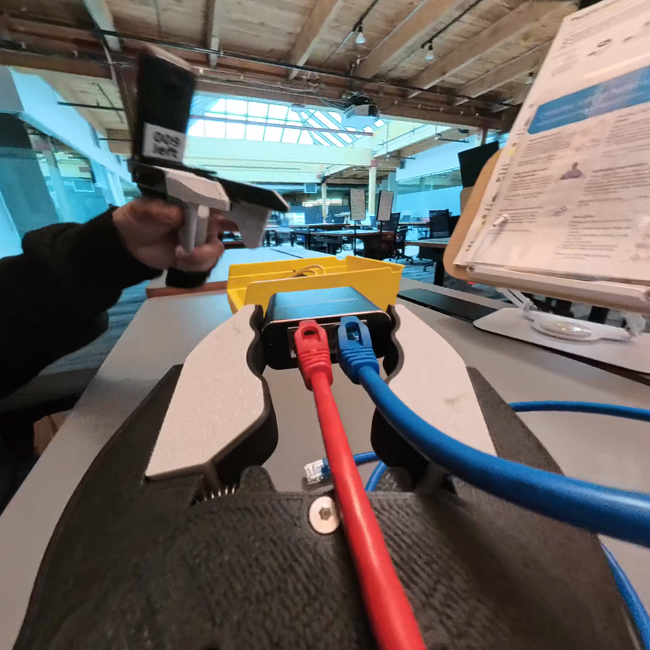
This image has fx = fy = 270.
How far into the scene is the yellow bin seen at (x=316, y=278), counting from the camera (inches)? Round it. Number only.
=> 16
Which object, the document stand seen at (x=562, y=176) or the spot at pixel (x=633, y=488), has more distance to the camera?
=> document stand seen at (x=562, y=176)
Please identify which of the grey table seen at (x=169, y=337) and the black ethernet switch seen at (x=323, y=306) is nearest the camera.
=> black ethernet switch
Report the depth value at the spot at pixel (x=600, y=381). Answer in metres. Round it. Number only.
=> 0.31
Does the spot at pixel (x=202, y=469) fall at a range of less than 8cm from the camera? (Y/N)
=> Y.
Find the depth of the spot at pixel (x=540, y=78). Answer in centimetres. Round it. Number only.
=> 44
